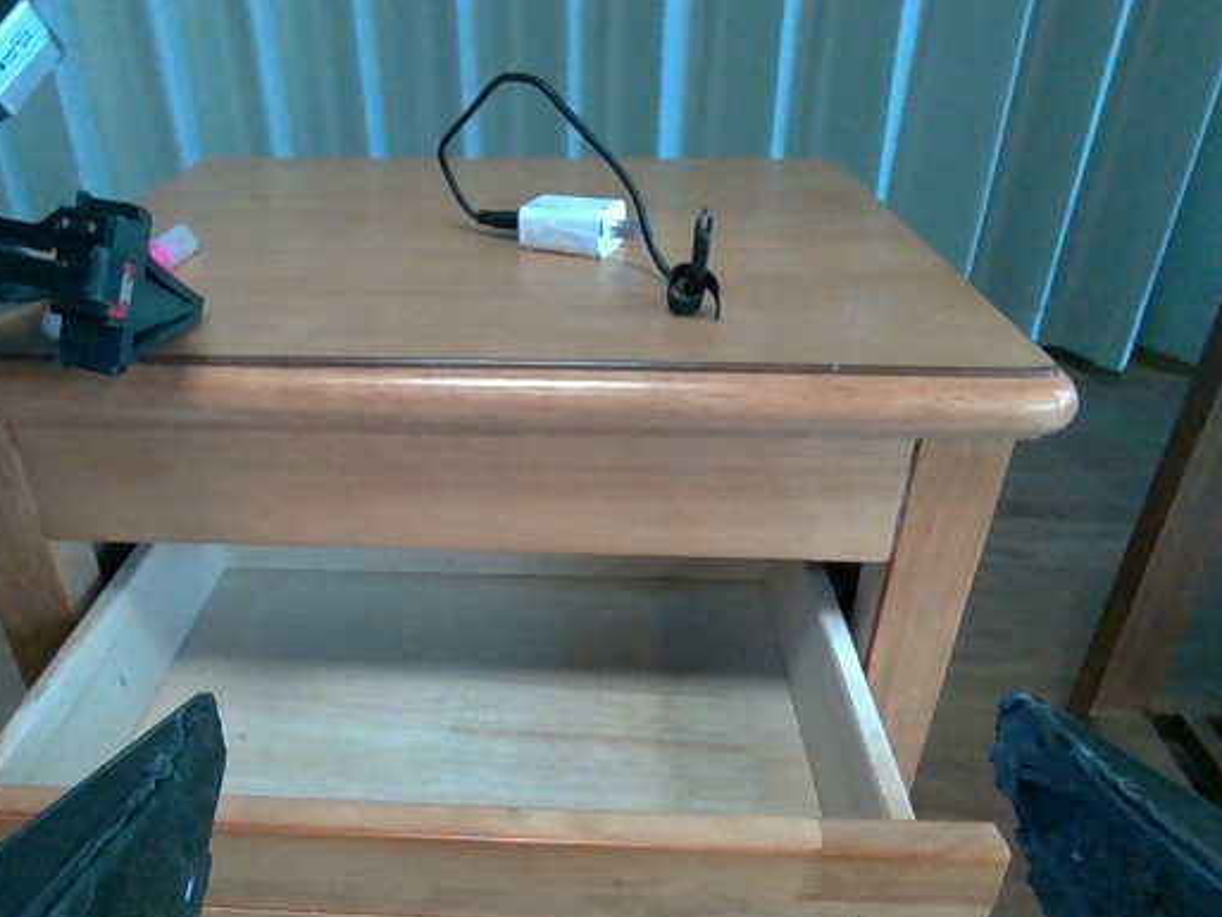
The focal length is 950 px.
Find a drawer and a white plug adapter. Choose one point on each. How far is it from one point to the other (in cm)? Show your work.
Drawer: at (377, 839), depth: about 29.0 cm
White plug adapter: at (570, 225), depth: about 47.5 cm
Gap in the image plane: about 25.3 cm
Depth gap = 47.5 - 29.0 = 18.5 cm
Distance = sqrt(gap in the image plane^2 + depth gap^2) = sqrt(25.3^2 + 18.5^2) = 31.3 cm
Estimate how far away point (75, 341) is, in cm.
33.8
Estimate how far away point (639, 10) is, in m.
1.270
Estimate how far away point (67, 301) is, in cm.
32.8
